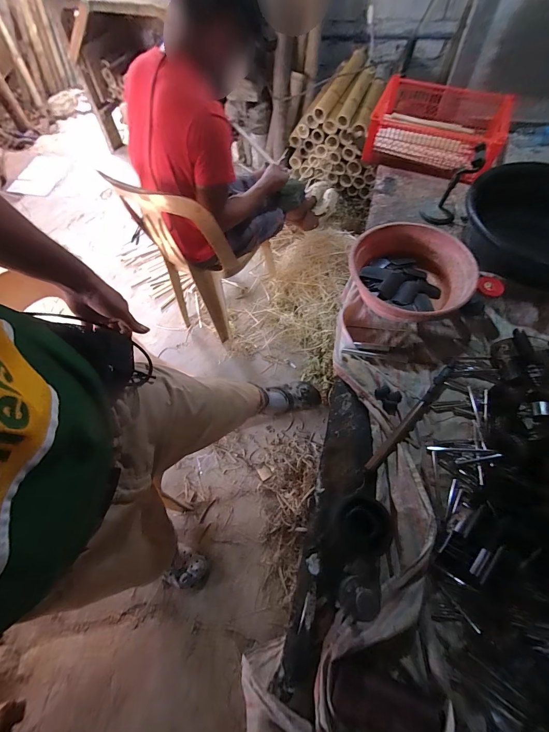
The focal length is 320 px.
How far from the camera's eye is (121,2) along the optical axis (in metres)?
1.50

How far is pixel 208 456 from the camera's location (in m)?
1.26

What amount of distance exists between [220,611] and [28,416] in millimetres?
1073

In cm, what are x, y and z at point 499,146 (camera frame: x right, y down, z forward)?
(71.7, -70.1, 102.7)

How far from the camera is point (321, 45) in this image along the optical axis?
1860mm

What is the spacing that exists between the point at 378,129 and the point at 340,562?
1351 mm

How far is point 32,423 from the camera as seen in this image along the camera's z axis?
9.64 inches

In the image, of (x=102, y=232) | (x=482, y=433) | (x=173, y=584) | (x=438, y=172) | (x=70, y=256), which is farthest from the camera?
(x=102, y=232)

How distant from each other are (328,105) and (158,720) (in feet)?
7.94

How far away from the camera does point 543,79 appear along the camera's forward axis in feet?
3.60

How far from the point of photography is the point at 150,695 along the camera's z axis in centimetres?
86.9

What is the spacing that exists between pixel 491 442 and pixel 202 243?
38.82 inches

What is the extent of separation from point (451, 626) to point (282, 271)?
4.388ft

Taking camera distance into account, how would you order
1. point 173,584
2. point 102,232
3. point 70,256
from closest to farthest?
point 70,256 < point 173,584 < point 102,232

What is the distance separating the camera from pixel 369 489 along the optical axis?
67.6cm

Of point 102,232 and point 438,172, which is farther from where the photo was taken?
point 102,232

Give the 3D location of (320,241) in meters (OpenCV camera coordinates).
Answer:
(0.198, -0.531, 1.371)

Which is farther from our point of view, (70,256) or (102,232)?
(102,232)

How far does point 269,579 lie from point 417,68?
2513 mm

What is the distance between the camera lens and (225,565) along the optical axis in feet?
3.62

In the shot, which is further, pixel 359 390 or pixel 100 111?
pixel 100 111

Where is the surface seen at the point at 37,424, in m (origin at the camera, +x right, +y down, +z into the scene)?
(-0.187, 0.046, 0.253)

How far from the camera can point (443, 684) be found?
520mm
